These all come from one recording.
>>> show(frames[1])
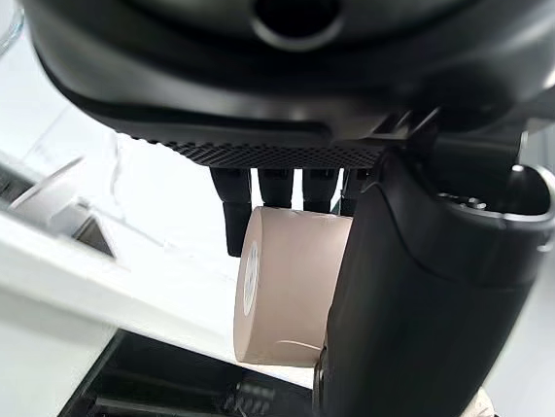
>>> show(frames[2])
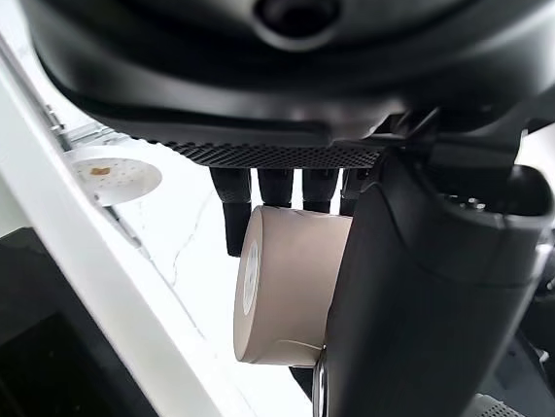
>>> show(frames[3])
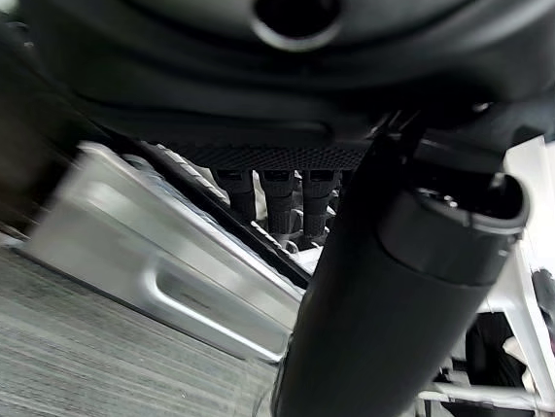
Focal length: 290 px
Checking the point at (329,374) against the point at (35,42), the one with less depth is the point at (35,42).
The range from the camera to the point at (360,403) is 8 centimetres.
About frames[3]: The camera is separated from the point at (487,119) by 5 centimetres.
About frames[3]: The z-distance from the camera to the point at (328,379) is 8 centimetres.
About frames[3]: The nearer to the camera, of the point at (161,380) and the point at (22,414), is the point at (22,414).
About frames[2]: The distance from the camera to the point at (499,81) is 5 centimetres.
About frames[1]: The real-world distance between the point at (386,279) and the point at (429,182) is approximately 2 centimetres.
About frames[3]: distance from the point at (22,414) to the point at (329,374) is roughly 71 centimetres
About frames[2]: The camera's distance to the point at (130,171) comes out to 55 centimetres.
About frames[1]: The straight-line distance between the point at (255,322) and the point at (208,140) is 8 centimetres.
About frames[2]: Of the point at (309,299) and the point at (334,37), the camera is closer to the point at (334,37).
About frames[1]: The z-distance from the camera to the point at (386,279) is 6 centimetres.
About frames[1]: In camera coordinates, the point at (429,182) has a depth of 6 centimetres.
